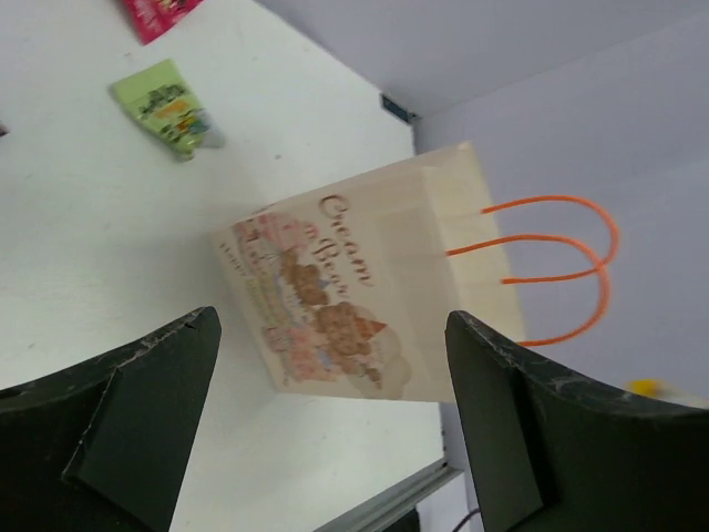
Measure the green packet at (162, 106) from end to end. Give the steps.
Real size: about 9.4 cm
Edges: (138, 72), (193, 151)
Size in pixels = sqrt((193 - 138)^2 + (151 - 72)^2) = 96 px
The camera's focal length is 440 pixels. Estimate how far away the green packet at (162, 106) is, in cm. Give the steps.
Depth = focal length * real size / size in pixels = 440 * 9.4 / 96 = 43.1 cm
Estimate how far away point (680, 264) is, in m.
0.670
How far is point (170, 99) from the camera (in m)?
0.459
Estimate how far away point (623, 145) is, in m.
0.728
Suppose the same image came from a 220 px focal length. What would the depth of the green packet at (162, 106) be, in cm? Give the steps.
Depth = focal length * real size / size in pixels = 220 * 9.4 / 96 = 21.5 cm
